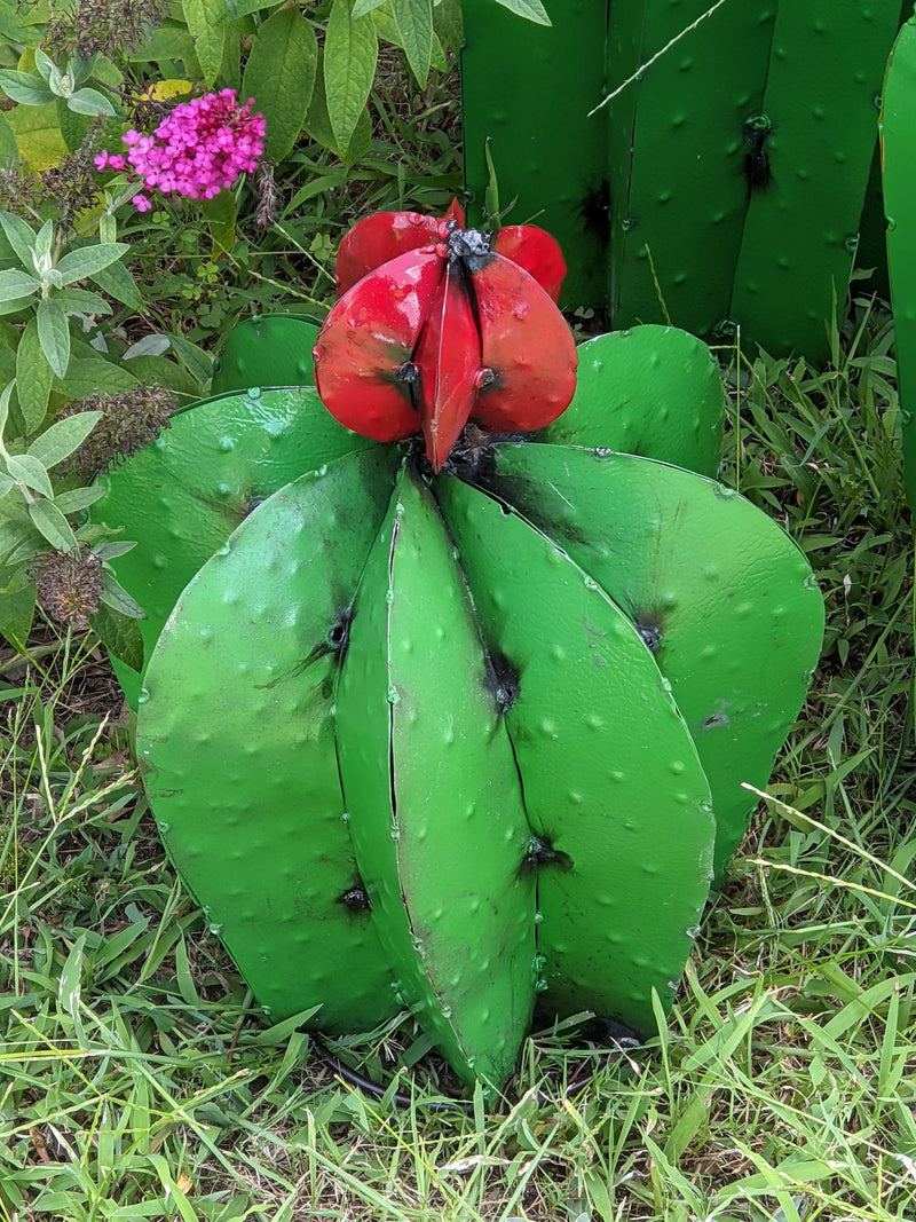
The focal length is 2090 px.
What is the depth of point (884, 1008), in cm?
126.8
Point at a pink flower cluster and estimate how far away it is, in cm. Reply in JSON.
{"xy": [194, 148], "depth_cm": 114.5}
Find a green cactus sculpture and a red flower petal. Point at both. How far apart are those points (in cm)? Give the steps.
Green cactus sculpture: pixel (462, 653), depth ≈ 106.3 cm
Red flower petal: pixel (449, 365), depth ≈ 101.4 cm
Gap across the image ≈ 14.1 cm
Depth gap = 106.3 - 101.4 = 4.9 cm
Distance = sqrt(gap across the image^2 + depth gap^2) = sqrt(14.1^2 + 4.9^2) = 14.9 cm
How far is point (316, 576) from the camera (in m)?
1.074
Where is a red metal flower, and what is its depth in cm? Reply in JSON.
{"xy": [445, 331], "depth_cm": 101.1}
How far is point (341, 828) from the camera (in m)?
1.145
